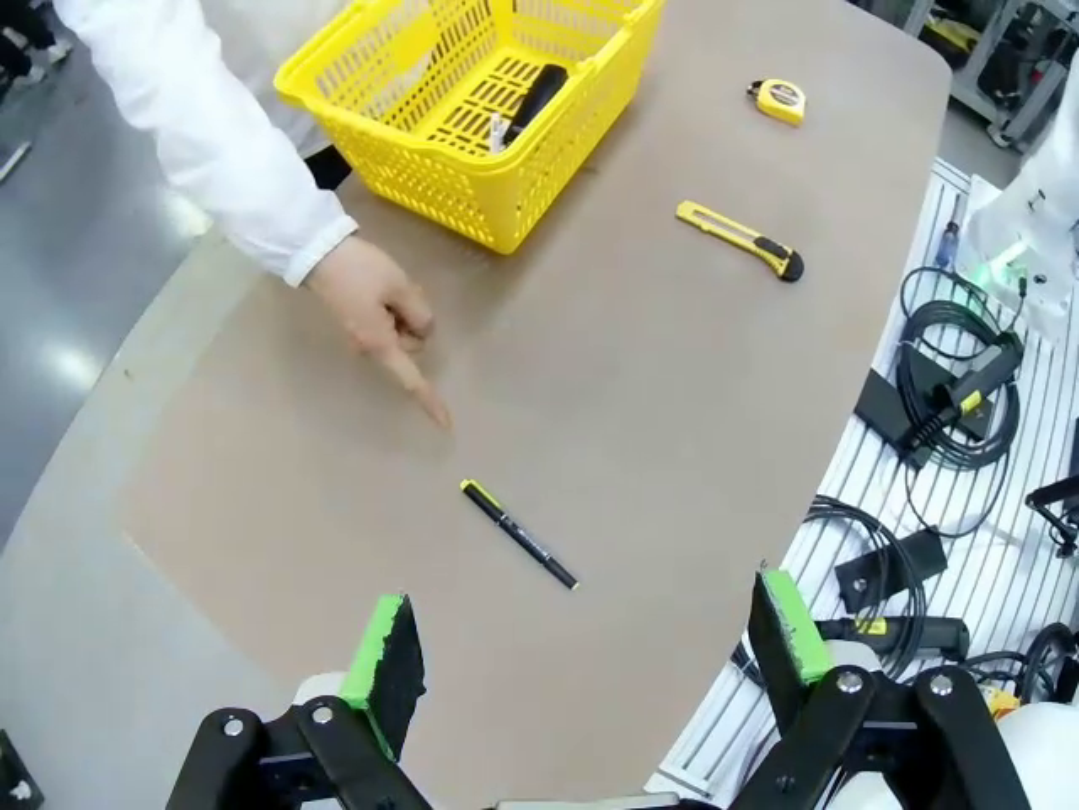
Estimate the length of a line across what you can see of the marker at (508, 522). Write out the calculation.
Actual size ≈ 13.3 cm
Edge pixels: (463, 480), (576, 587)
Size in pixels = √((576 − 463)² + (587 − 480)²) = 156 px
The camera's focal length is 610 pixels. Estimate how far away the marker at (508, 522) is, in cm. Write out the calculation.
Depth = focal length × actual size / size in pixels = 610 × 13.3 / 156 = 52.0 cm
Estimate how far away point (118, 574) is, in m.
1.40
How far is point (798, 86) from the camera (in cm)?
66.6
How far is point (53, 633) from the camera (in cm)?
133.4
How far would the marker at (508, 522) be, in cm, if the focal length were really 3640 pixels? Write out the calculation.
Depth = focal length × actual size / size in pixels = 3640 × 13.3 / 156 = 310.3 cm
